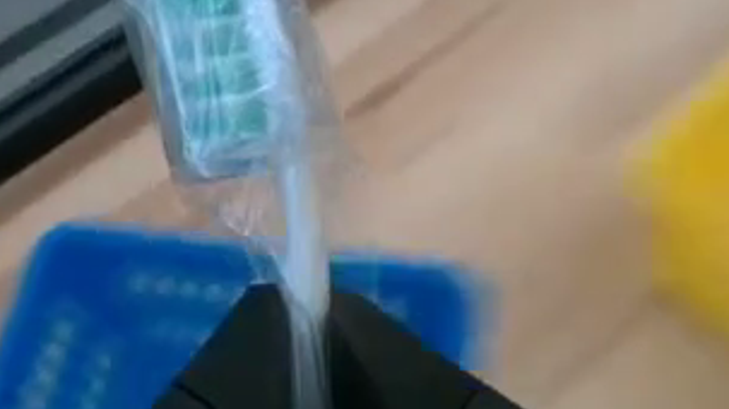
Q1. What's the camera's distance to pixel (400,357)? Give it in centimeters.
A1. 8.3

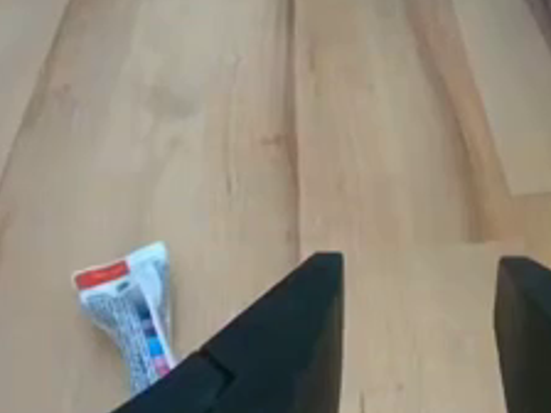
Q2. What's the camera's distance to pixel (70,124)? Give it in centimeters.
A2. 40.6

